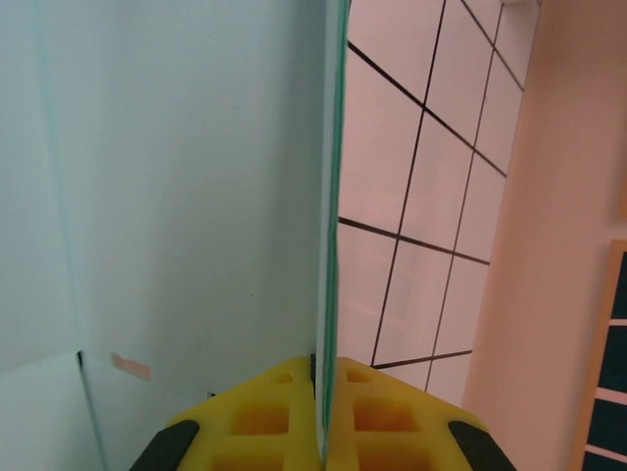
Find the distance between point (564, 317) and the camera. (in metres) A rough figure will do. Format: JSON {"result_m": 0.41}
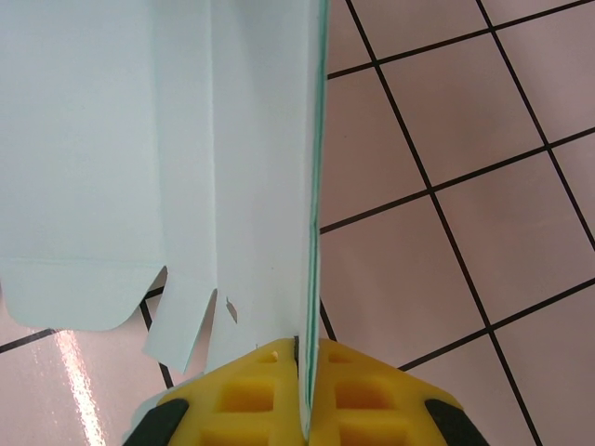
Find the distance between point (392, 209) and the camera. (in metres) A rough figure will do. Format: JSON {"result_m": 0.25}
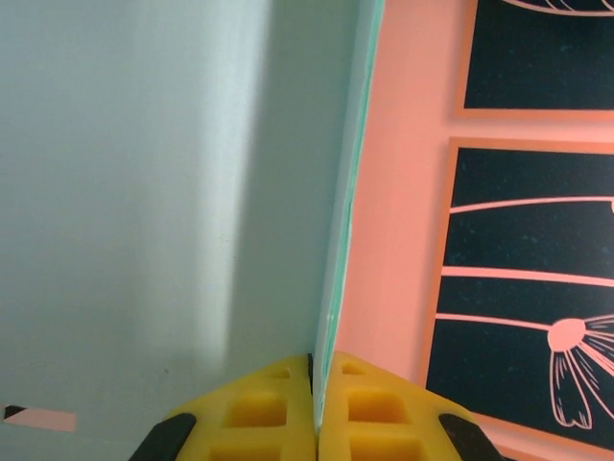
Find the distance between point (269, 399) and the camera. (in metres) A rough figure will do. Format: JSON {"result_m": 0.07}
